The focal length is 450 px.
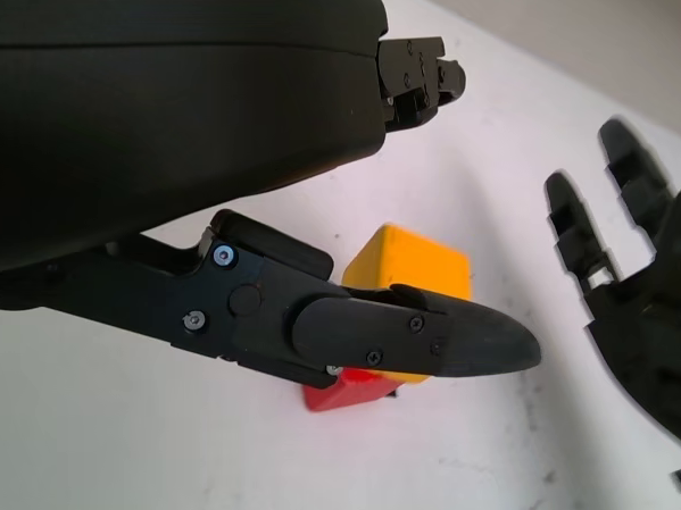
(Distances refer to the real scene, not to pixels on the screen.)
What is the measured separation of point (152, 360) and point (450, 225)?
0.226m

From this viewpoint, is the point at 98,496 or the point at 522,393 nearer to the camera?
the point at 98,496

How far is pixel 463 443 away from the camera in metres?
0.255

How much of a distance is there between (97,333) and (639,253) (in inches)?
17.86

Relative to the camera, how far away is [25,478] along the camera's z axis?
6.95 inches

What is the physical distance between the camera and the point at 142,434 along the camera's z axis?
0.200m

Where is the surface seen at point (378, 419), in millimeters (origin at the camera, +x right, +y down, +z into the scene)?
(21, 90, 245)

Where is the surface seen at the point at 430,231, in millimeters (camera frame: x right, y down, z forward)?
(67, -18, 330)

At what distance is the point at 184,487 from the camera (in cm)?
19.5

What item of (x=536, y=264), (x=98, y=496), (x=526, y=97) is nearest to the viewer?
(x=98, y=496)

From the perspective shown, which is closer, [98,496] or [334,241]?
[98,496]

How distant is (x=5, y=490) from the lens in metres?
0.172

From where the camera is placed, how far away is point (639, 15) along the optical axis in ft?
1.735

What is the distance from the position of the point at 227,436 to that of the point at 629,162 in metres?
0.256

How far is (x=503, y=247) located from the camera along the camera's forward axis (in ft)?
1.148

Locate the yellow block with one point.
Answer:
(422, 278)

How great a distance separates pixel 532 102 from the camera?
0.481 m

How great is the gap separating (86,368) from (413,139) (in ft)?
0.932
